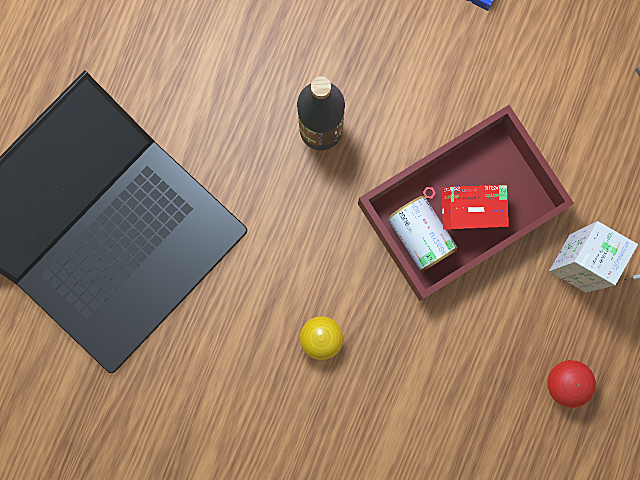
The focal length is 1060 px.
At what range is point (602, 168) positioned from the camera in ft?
6.110

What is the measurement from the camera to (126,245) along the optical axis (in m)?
1.836

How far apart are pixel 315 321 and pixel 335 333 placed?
1.54 inches

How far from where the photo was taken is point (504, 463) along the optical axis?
5.932ft

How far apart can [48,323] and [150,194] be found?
0.283 metres

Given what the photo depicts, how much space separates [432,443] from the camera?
181.2 centimetres

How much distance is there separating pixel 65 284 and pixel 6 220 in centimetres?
15.9

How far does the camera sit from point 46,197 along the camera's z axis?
1770 mm

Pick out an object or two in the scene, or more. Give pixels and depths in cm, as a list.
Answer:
- laptop (105, 223): 184.1 cm
- bottle (321, 114): 165.0 cm

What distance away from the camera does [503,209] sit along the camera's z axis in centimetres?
178.4

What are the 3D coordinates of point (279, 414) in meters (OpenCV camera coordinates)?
(-0.069, 0.298, 1.818)

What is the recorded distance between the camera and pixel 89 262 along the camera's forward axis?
6.018 ft

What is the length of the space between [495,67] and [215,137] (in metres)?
0.510

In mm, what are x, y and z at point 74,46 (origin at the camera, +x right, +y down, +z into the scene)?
(-436, -343, 1888)

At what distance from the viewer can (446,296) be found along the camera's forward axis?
183.9cm
